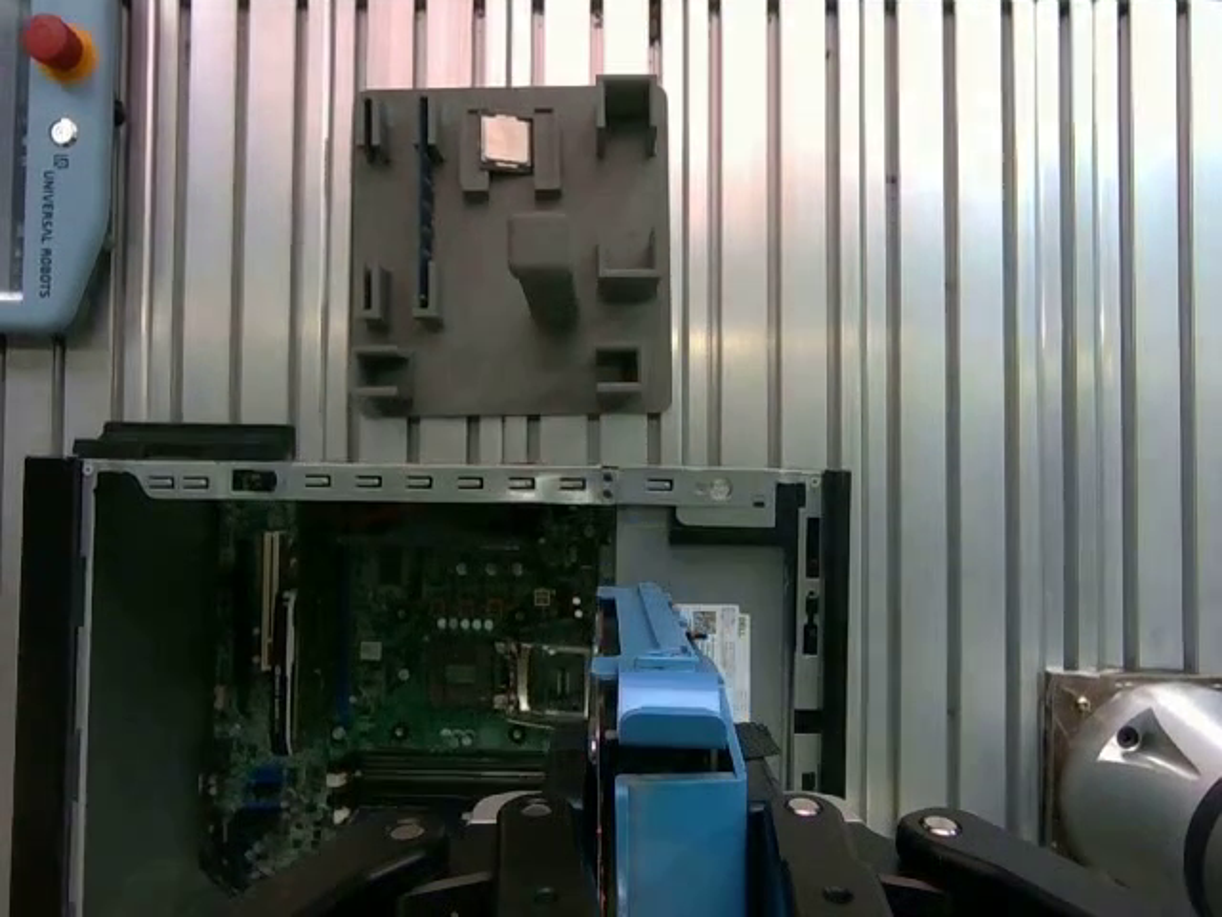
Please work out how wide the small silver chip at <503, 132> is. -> 32 millimetres.
